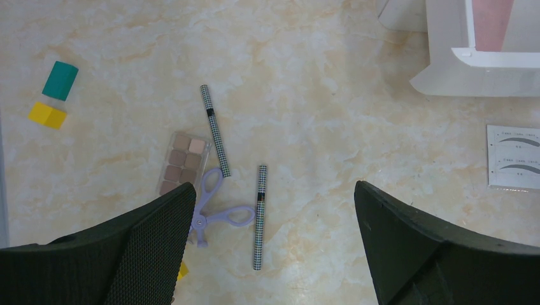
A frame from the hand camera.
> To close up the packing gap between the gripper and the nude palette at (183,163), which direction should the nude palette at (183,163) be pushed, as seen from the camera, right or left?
right
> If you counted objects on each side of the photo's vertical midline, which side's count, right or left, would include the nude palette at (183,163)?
left
